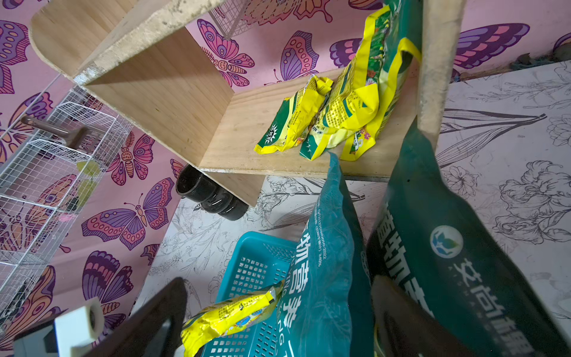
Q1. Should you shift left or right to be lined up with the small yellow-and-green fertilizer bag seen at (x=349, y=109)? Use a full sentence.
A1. Compared with the jaws, the small yellow-and-green fertilizer bag seen at (x=349, y=109) is off to the right.

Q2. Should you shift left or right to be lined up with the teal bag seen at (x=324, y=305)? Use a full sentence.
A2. Compared with the jaws, the teal bag seen at (x=324, y=305) is off to the right.

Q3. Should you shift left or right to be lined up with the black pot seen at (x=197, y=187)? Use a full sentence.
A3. Compared with the jaws, the black pot seen at (x=197, y=187) is off to the left.

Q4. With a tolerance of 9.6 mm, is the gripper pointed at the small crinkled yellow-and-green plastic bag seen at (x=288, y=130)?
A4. Nope.

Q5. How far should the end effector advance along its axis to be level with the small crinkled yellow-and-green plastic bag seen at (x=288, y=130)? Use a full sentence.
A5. The fingertips would come level with the small crinkled yellow-and-green plastic bag seen at (x=288, y=130) after a forward move of 19.3 cm.

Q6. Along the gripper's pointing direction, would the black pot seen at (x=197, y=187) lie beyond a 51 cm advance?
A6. Nope.

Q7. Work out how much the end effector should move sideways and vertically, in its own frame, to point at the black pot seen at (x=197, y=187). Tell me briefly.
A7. You'd move 19.1 cm to the left and 13.9 cm down.

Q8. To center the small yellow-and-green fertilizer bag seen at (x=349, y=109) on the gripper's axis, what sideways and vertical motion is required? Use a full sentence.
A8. It's 6.2 cm to the right and 5.5 cm up in the gripper's frame.

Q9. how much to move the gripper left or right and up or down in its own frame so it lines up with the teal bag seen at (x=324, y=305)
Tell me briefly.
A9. It's 3.1 cm to the right and 5.7 cm down.

